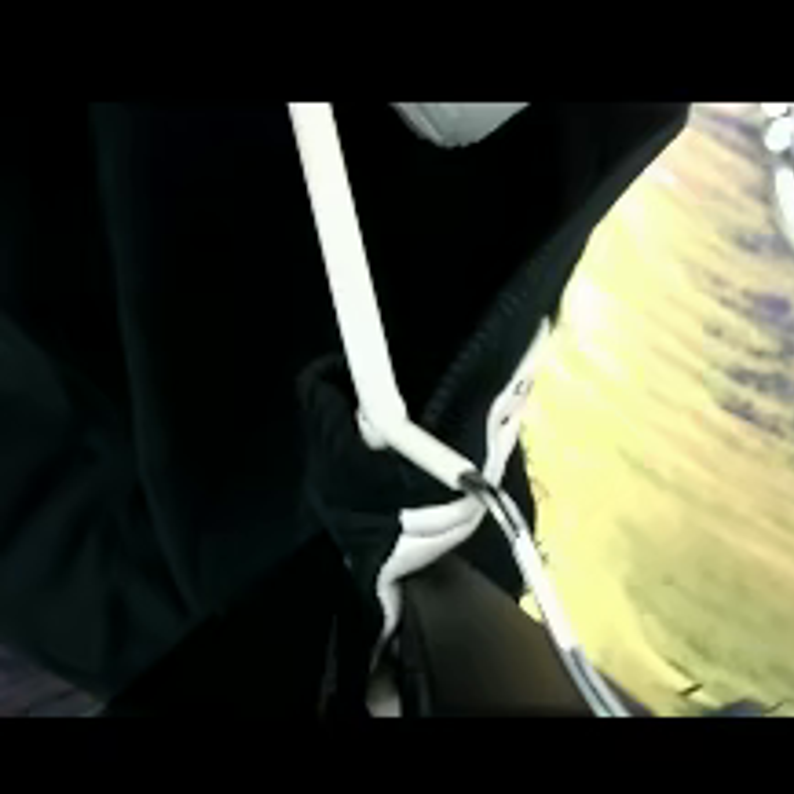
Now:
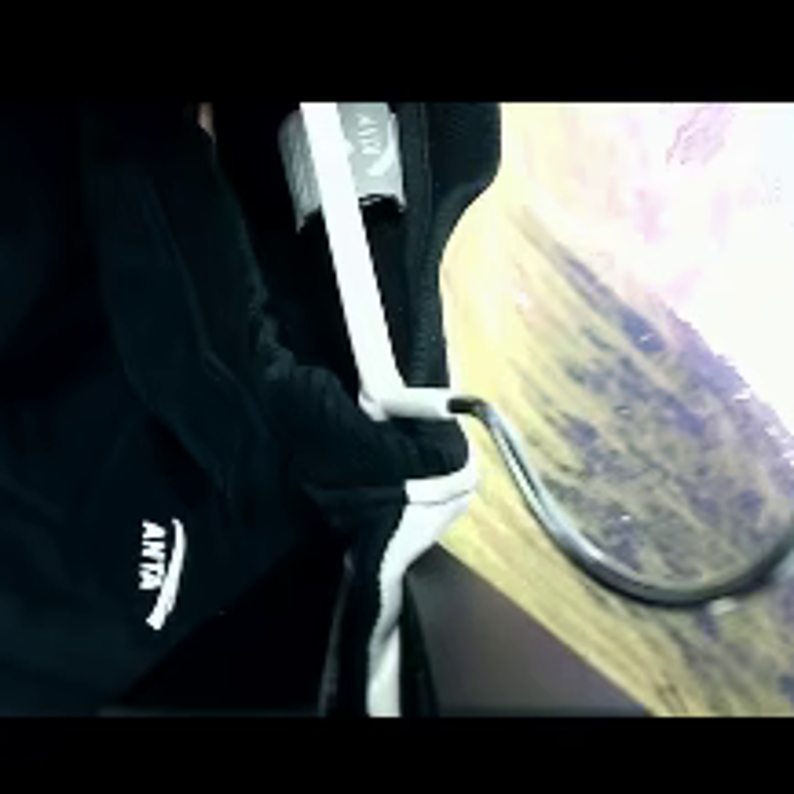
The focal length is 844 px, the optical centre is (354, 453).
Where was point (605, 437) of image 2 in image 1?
out of view
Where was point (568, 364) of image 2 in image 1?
[731, 235]
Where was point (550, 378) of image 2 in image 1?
[712, 258]
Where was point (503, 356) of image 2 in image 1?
[648, 249]
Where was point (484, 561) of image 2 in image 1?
[678, 480]
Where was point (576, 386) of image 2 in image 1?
[746, 258]
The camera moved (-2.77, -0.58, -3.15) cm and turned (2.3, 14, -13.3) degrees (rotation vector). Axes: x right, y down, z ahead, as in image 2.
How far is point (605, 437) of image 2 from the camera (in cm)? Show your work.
Match in image 1: out of view, so can't triangulate
Estimated depth ≈ 52.9 cm
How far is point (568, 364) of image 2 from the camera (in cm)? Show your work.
Match in image 1: (731, 235)
Lens distortion: small
With the camera's turn undone = (731, 235) rotated by (-2.3, -14, 13.3) degrees = (535, 348)
Parallax in x = 535 − 568 = -33 px
Pixels from centre = 535 − 354 = 181 px
Depth = (focal length × move right − pixels from centre × move ahead) / parallax = (844 × (-2.77) − 181 × (-3.15)) / (-33) = (-2337.88 − (-570.15)) / (-33) = -1767.73 / (-33) = 53.6 cm
